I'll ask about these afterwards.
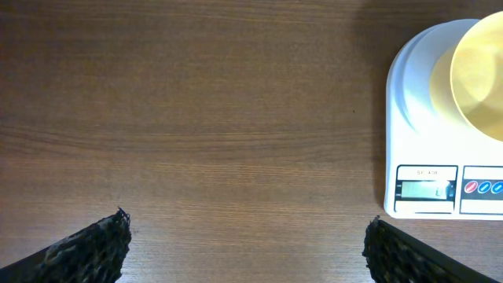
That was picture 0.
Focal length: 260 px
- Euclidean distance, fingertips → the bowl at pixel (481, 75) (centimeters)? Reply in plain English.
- 31.2 centimetres in a straight line.
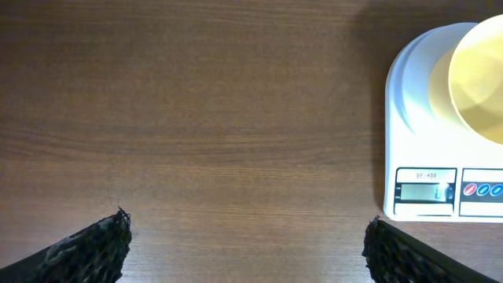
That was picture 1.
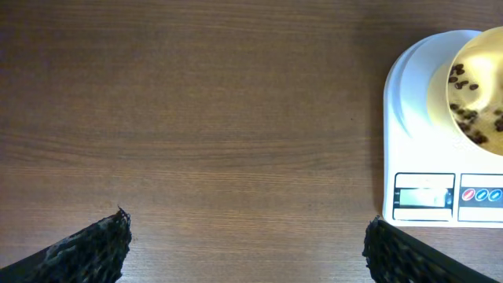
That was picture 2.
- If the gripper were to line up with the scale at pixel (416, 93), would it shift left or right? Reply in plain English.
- Right, as far as I can tell.
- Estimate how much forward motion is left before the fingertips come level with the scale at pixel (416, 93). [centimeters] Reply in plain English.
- Roughly 19.7 centimetres ahead of the tips.
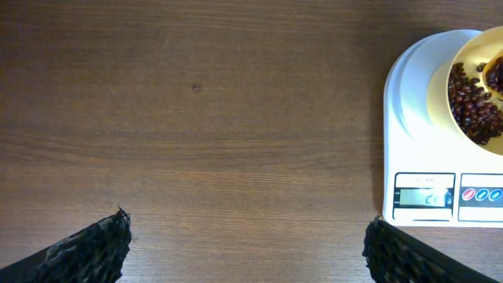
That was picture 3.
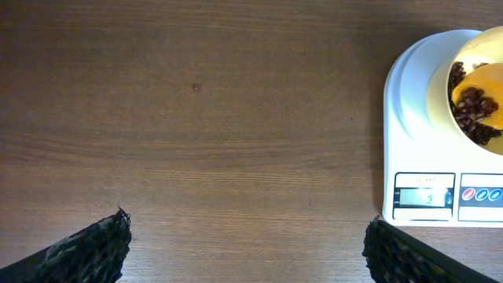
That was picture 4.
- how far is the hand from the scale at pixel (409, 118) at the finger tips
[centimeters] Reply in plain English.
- The gap is 25.6 centimetres.
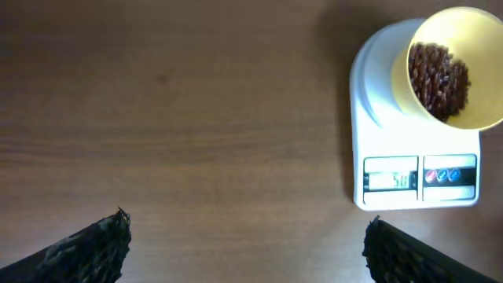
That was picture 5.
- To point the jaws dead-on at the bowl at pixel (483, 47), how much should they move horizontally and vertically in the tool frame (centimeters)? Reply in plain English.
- Move the gripper 24.1 centimetres to the right and 4.5 centimetres up.
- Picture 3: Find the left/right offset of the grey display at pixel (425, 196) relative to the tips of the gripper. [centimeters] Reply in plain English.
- Just about 19.7 centimetres to the right.
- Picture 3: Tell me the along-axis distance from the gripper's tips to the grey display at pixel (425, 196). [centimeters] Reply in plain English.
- 16.1 centimetres from the fingertips.
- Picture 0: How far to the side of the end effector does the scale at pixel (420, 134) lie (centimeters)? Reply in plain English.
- 18.7 centimetres to the right, more or less.
